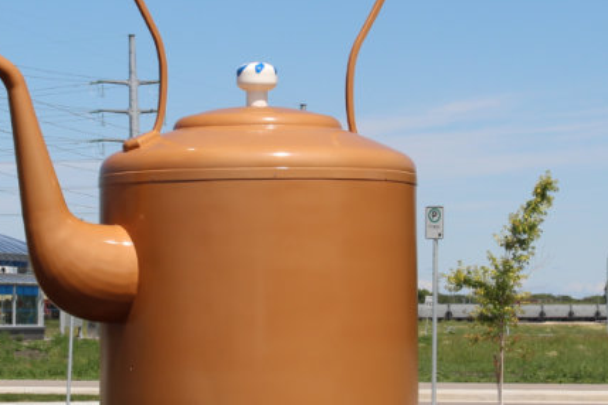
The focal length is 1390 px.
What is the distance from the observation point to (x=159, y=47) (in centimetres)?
852

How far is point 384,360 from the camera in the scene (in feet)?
26.7

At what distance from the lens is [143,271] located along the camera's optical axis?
807 centimetres

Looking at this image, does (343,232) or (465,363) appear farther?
(465,363)

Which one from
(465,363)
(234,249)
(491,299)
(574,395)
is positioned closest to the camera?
(234,249)

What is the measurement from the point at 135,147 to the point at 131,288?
0.86 meters

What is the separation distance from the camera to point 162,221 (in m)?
8.03

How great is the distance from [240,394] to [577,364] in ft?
96.4

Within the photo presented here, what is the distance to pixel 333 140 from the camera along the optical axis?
27.0 feet

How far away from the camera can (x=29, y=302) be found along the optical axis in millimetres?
53791

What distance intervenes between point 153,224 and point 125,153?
55 cm

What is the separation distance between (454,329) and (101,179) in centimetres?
5939

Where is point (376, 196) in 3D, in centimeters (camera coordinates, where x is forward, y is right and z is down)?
(816, 42, -4)

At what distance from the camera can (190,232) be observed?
7941 mm

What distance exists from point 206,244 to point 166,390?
0.87 metres

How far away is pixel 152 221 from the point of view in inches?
317

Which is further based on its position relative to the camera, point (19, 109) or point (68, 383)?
point (68, 383)

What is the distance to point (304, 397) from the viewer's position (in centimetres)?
787

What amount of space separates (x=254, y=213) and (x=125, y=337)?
3.64ft

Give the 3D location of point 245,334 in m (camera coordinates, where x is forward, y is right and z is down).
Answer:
(7.83, -0.33, 0.75)

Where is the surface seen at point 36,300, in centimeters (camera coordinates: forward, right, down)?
(5358, -1037, 381)

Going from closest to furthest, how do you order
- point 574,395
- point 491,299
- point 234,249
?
point 234,249
point 491,299
point 574,395
